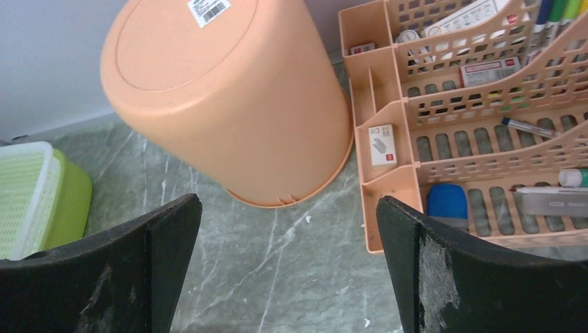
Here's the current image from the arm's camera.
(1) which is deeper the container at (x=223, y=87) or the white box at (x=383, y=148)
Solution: The white box
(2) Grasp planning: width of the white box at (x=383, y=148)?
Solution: 2.9 cm
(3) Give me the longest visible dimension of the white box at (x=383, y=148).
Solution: 5.3 cm
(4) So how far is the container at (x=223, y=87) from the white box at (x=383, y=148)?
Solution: 22.7 cm
